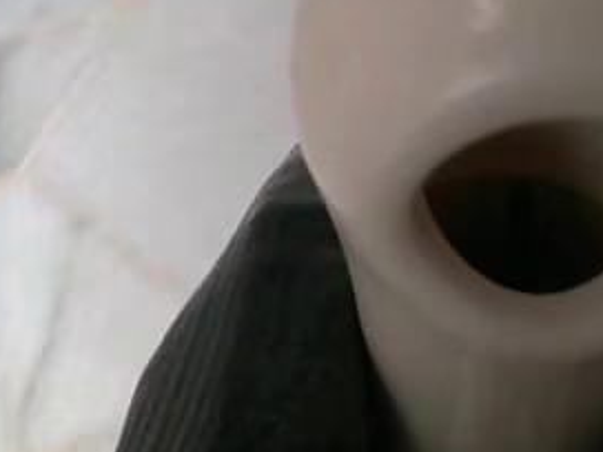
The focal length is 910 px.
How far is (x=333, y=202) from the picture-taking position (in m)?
0.065

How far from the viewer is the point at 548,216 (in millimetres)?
66

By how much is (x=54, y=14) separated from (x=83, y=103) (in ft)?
0.228

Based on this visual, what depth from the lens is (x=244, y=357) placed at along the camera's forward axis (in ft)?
0.195

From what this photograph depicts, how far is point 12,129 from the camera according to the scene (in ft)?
2.235

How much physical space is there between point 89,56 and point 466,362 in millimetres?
647

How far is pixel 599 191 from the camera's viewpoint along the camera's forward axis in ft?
0.209

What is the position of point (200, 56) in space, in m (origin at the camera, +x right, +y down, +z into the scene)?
(-0.072, -0.123, 0.655)

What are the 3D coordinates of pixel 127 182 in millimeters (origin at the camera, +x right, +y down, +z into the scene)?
(-124, -33, 672)

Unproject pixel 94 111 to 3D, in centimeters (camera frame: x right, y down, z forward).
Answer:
(-14.9, -8.4, 67.3)

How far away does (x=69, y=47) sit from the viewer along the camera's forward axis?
0.672 metres

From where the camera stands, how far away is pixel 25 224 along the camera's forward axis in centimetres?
68.3

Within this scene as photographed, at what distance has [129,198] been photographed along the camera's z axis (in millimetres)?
672

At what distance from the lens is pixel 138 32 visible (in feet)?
2.173
